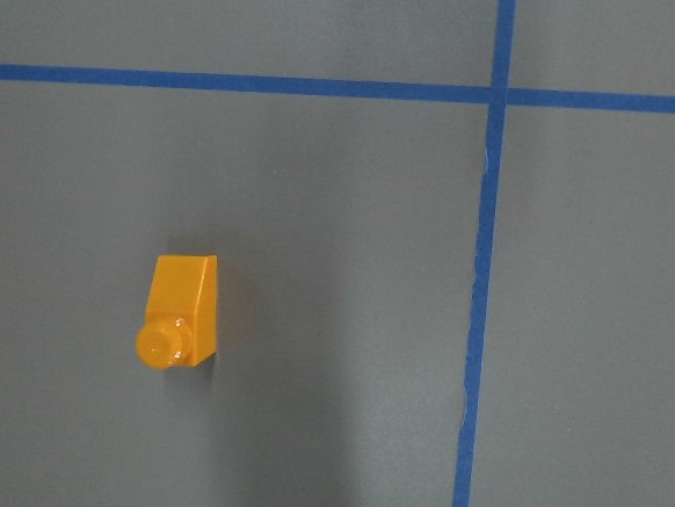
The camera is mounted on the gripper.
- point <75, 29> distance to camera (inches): 13
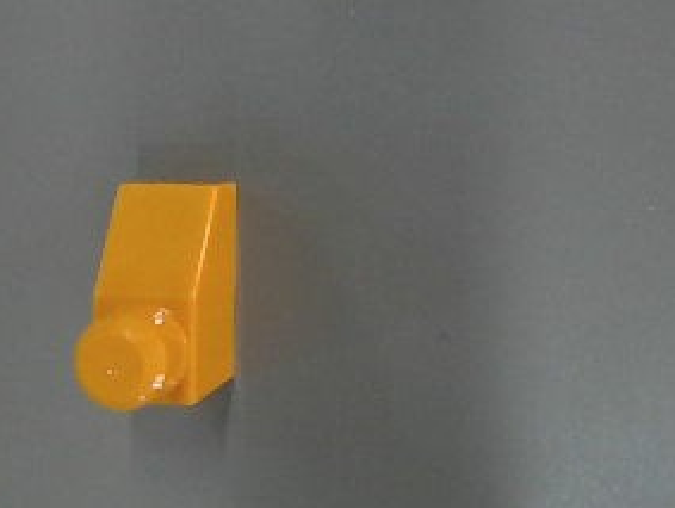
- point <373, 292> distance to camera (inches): 14
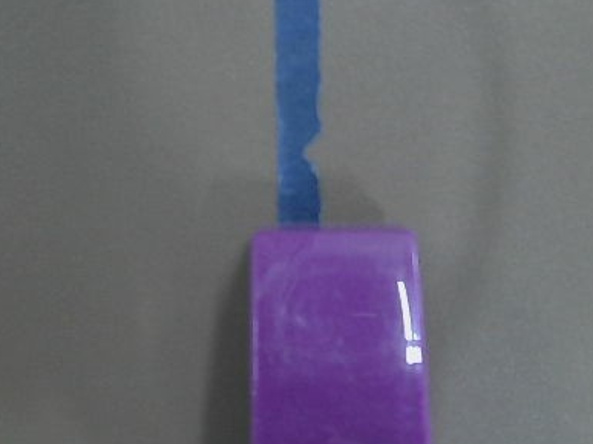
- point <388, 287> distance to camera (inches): 5
